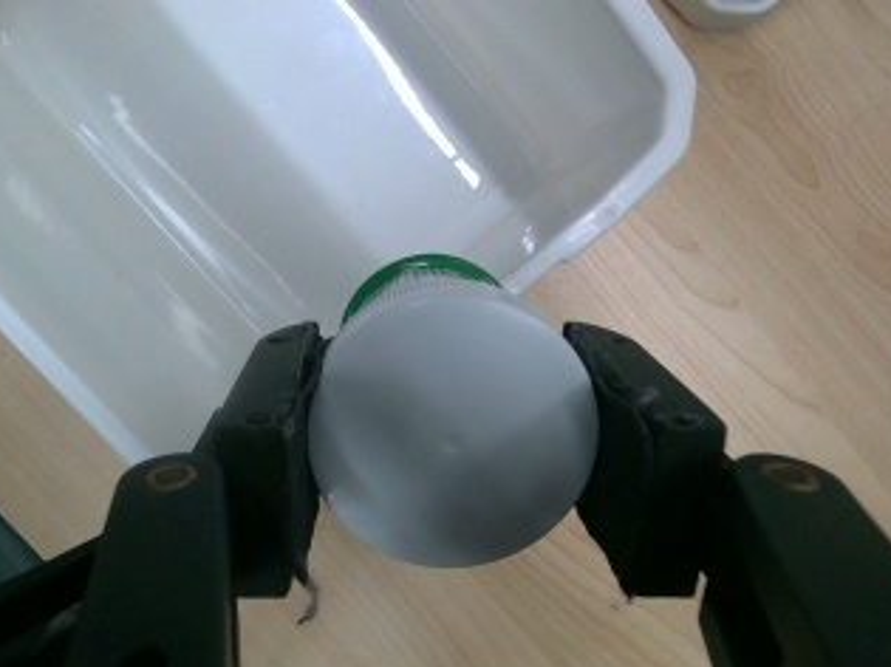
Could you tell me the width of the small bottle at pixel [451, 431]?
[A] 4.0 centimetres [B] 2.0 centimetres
[A]
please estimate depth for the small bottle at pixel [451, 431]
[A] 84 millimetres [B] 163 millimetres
[A]
